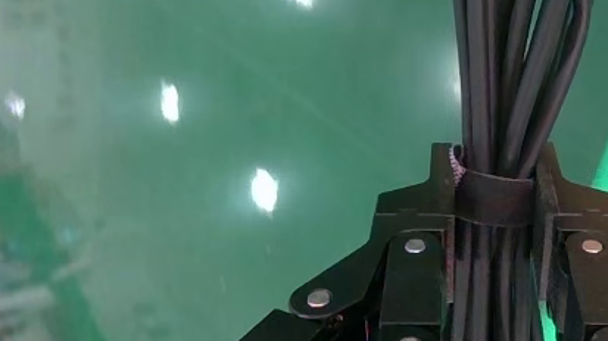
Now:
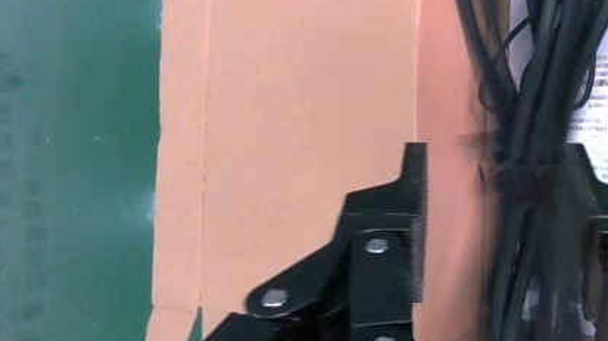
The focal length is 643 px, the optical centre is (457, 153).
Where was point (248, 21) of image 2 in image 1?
out of view
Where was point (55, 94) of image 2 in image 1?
out of view
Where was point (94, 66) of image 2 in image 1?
out of view
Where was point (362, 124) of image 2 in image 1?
out of view
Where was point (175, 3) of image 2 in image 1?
out of view
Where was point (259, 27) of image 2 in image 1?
out of view
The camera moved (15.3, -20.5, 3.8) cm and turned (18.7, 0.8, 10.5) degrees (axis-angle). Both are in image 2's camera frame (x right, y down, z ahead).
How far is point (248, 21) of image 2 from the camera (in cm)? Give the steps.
In image 1: out of view, so can't triangulate
Estimated depth ≈ 38.9 cm
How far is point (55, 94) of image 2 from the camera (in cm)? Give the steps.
In image 1: out of view, so can't triangulate
Estimated depth ≈ 59.9 cm
